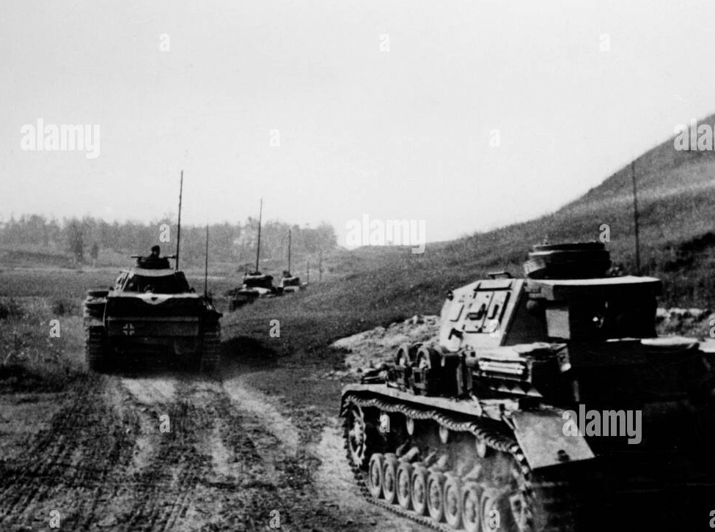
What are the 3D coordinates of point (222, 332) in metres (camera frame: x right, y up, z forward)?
(-3.79, -1.87, 24.37)

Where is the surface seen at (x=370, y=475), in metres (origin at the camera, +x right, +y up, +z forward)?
(0.16, -2.51, 10.27)

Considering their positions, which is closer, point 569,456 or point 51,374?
point 569,456

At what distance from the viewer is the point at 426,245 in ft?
90.1

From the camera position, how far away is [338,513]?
30.1ft

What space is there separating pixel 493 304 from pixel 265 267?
24.6 m

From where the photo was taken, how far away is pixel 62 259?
20600 mm

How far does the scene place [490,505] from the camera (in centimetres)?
783

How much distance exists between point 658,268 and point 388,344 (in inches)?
244

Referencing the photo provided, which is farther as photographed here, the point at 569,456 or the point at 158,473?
the point at 158,473

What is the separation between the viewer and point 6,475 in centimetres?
998

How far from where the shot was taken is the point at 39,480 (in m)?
9.84

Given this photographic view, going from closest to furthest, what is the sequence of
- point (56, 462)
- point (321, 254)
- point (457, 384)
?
1. point (457, 384)
2. point (56, 462)
3. point (321, 254)

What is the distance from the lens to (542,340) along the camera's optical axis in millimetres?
8676

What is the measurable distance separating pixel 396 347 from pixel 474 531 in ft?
36.7

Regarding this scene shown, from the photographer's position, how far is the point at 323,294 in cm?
2584

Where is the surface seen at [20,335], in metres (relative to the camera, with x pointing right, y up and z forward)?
(-7.01, -1.46, 18.16)

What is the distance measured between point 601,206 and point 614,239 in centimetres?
471

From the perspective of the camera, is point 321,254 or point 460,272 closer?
point 460,272

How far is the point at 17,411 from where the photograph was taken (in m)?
13.4

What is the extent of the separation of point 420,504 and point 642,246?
13040 millimetres

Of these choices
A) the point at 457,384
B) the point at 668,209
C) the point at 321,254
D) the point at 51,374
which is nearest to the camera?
the point at 457,384

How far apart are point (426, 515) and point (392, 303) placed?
43.0 ft
